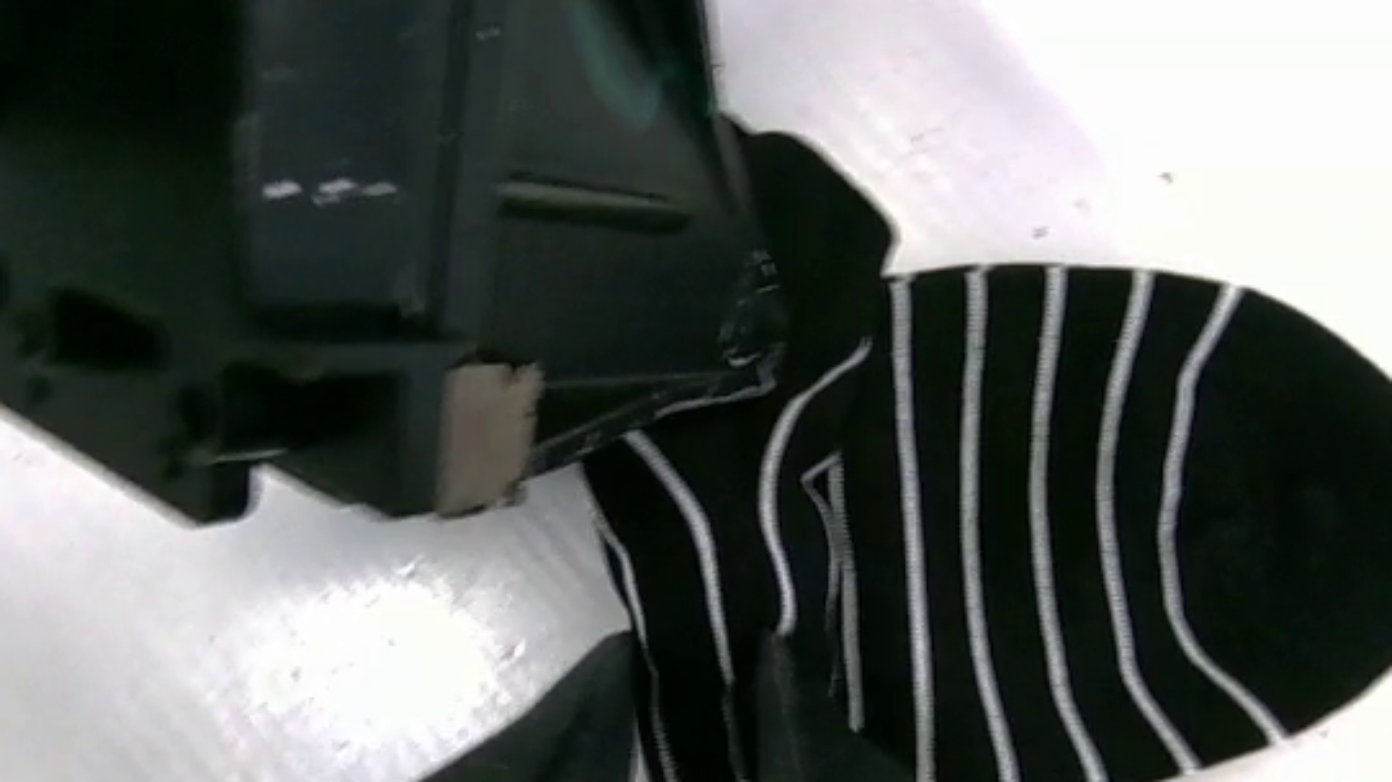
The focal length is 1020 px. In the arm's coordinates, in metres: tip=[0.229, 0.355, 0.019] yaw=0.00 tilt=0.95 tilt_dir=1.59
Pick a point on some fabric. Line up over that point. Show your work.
Fabric: pixel (1097, 528)
Going straight down, the gripper lands at: (695, 662)
Error right in the image ≈ 0.062 m
Error up in the image ≈ 0.020 m
Image right, in the arm's axes = (cos(yaw), sin(yaw)) = (cos(0.00), sin(0.00)) = (1.000, 0.000)
Image up, in the arm's axes = (-sin(yaw), cos(yaw)) = (0.000, 1.000)
Move = error right · image right + error up · image up = 0.062 · (1.000, 0.000) + 0.020 · (0.000, 1.000) = (0.062, 0.020) m
New position = tip + move = (0.229, 0.355) + (0.062, 0.020) = (0.291, 0.375) m
Length of the move = √(0.062² + 0.020²) = 0.065 m
Lined up already (within 0.02 m)? 0.065 ≥ 0.02, so no
